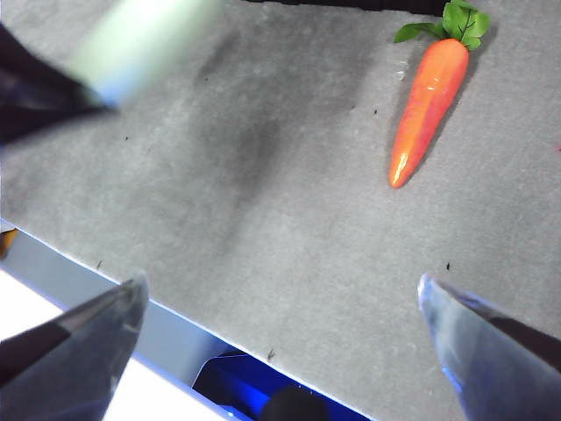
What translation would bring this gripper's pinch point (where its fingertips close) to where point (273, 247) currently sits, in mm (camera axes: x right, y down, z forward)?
(-13, 10, 236)

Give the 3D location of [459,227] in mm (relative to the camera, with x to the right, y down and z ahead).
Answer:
(140, 15, 324)

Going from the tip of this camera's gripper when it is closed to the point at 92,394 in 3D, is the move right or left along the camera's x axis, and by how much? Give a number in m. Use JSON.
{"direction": "left", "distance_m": 0.048}

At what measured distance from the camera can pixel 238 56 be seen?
475 millimetres

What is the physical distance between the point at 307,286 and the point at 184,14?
16.27 inches

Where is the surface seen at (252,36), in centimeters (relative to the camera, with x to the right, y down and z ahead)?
(-4.3, -21.0, 48.1)

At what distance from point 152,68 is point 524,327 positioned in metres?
0.52

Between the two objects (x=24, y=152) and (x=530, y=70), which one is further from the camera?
(x=24, y=152)

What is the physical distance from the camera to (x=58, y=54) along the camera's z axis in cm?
59.7

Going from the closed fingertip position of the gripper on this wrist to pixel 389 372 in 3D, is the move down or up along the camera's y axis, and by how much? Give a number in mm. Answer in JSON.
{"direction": "down", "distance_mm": 98}

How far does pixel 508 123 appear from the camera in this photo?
1.123 feet

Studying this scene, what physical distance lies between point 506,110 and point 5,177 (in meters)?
0.59

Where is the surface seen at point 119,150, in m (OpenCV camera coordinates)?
(-0.203, -0.071, 0.479)

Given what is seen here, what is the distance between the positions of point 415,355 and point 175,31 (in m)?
0.48

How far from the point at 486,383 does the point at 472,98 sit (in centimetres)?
32.2

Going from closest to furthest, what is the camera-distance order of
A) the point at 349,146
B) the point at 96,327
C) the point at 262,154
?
the point at 96,327 → the point at 349,146 → the point at 262,154

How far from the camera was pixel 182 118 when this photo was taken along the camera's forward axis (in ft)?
1.53

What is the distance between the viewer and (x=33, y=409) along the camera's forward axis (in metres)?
0.08

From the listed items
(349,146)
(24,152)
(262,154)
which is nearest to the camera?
(349,146)

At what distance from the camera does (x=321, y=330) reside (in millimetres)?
329

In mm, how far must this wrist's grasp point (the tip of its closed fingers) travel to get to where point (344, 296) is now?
210

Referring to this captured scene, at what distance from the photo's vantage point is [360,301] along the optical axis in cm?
32.7

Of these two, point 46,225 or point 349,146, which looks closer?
point 349,146

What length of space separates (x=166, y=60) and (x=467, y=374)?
20.20 inches

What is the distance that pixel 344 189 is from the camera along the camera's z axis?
0.37 metres

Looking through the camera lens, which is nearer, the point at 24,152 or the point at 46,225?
the point at 46,225

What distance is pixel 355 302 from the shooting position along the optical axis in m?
0.33
